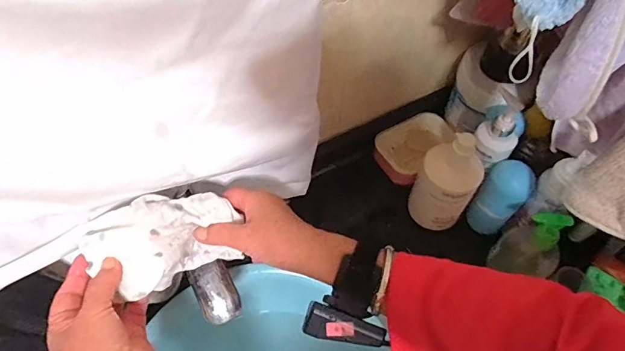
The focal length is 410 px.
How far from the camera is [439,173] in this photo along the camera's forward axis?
0.519m

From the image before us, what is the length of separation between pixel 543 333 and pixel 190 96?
33.4cm

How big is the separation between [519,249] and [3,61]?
0.547 m

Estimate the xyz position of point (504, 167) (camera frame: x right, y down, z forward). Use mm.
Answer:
(242, -10, 519)

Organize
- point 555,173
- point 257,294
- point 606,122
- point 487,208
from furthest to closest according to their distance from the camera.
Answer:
1. point 257,294
2. point 487,208
3. point 555,173
4. point 606,122

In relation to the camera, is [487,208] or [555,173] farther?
[487,208]

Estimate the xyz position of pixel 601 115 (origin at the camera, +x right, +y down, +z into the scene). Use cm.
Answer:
(28.3, -5.9, 40.3)

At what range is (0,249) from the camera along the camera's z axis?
0.343 metres

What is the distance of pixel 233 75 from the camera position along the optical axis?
14.62 inches

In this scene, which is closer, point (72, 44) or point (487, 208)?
point (72, 44)

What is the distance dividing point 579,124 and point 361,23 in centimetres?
25.9

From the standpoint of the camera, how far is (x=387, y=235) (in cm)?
61.8

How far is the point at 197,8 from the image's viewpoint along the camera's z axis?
0.957ft

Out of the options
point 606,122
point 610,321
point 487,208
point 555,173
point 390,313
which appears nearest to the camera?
point 610,321

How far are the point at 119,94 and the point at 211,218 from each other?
0.454 feet

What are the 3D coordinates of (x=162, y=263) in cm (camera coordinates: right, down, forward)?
(-13.1, 7.7, 36.1)

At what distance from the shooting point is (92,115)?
326 mm

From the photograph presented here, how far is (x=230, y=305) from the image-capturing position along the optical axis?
1.448 ft

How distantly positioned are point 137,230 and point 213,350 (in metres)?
0.310

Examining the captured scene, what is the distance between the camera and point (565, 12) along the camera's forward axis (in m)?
0.336

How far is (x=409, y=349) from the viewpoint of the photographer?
350mm

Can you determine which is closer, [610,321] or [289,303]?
[610,321]

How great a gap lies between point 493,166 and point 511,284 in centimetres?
24.7
